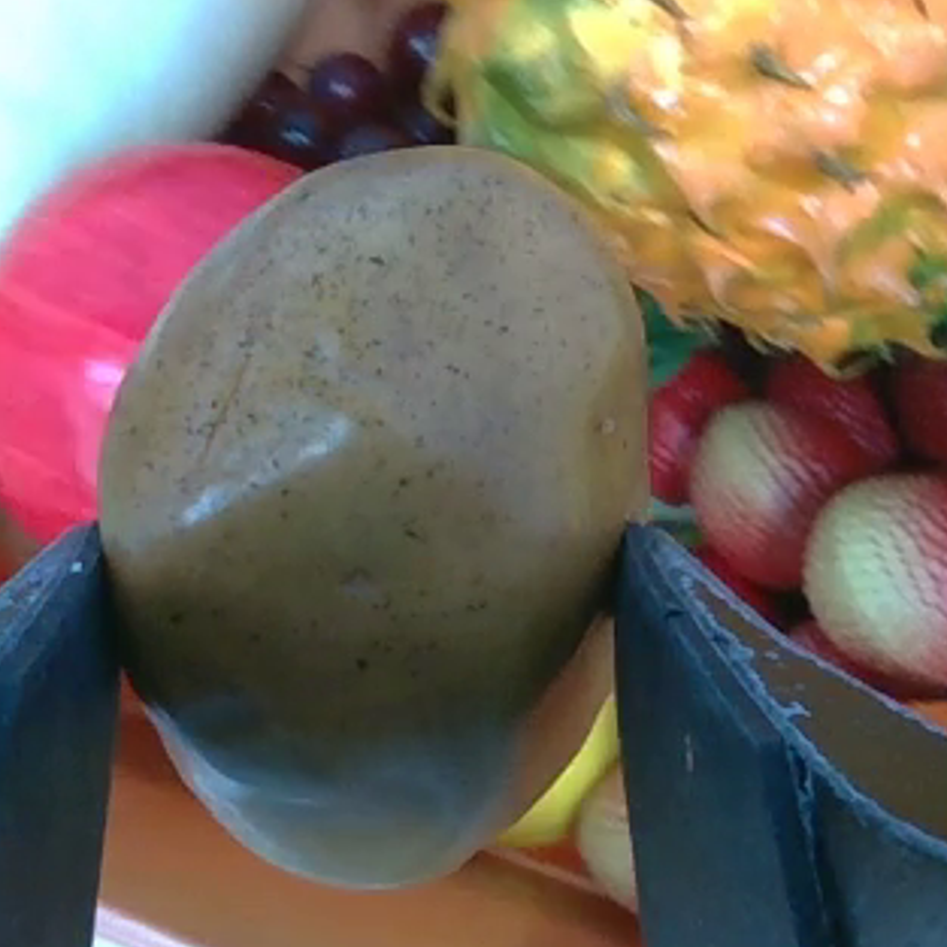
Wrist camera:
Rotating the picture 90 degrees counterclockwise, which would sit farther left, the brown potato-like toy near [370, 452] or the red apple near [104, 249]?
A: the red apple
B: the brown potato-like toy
A
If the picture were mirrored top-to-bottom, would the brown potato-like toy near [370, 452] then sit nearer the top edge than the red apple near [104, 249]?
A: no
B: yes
B
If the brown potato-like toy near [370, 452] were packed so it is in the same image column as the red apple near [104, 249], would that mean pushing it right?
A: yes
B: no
B
